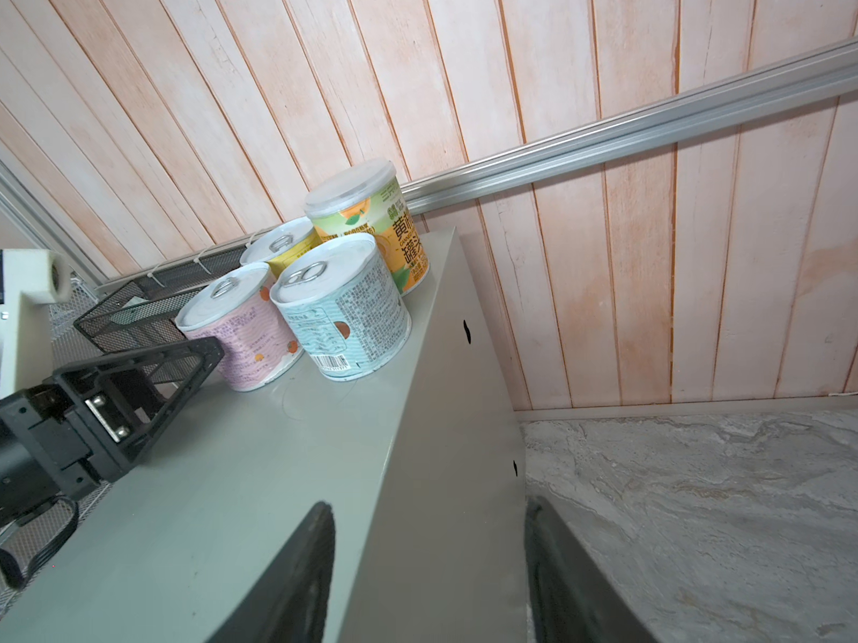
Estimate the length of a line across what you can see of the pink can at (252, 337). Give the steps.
Physical size ≈ 8.9 cm
Opposite edges: (213, 282), (279, 375)
Apparent size = √((279 − 213)² + (375 − 282)²) = 114 px
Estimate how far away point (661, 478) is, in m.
0.448
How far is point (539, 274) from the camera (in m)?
0.481
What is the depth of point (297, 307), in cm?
20.9
